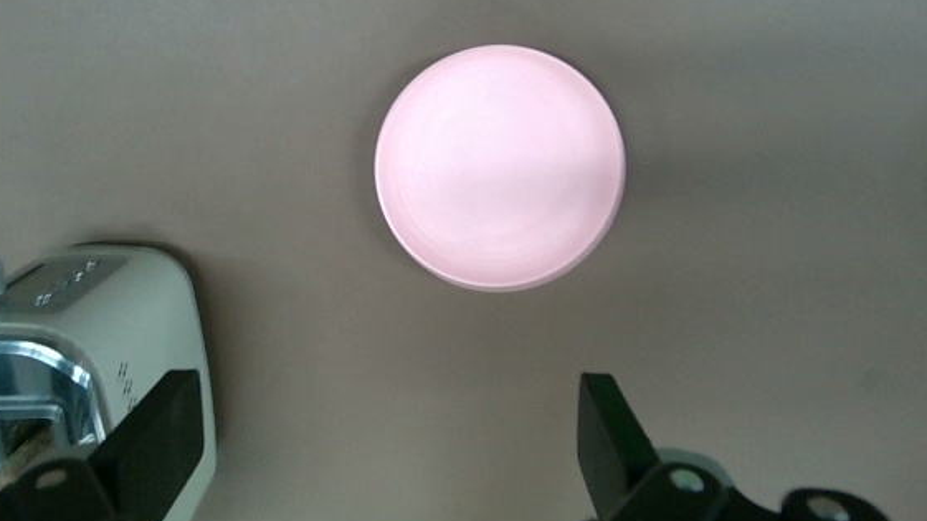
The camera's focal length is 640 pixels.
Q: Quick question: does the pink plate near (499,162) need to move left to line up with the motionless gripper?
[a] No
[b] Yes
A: [b] Yes
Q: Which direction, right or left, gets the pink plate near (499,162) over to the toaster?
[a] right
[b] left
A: [b] left
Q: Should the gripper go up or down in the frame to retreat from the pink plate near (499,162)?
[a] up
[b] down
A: [b] down
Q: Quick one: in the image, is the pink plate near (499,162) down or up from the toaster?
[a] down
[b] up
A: [b] up
